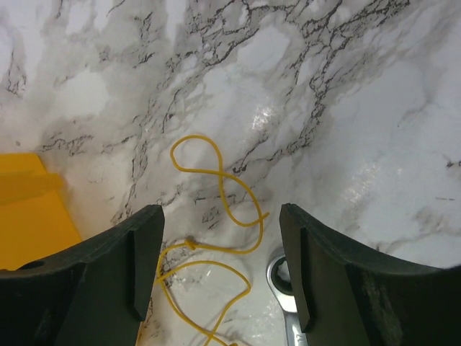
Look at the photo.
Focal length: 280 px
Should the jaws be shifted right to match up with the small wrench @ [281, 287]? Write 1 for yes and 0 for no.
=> 1
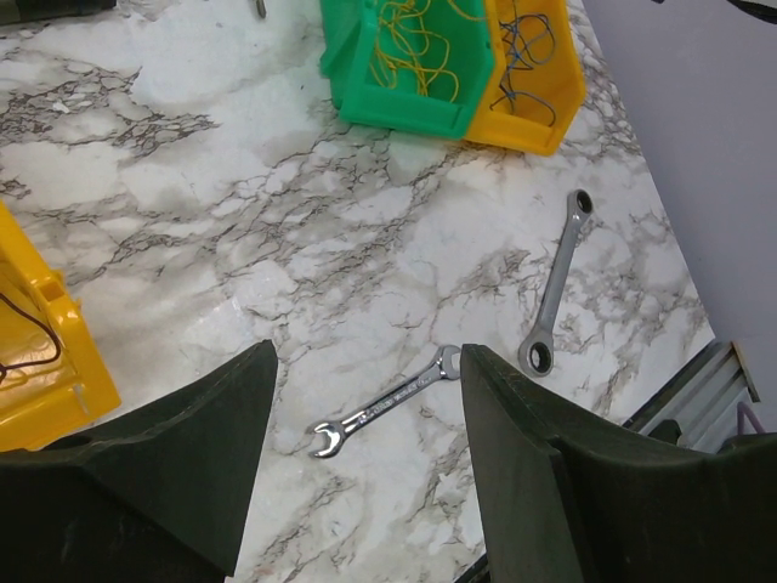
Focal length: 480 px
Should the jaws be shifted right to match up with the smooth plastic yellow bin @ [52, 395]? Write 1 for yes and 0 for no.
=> 0
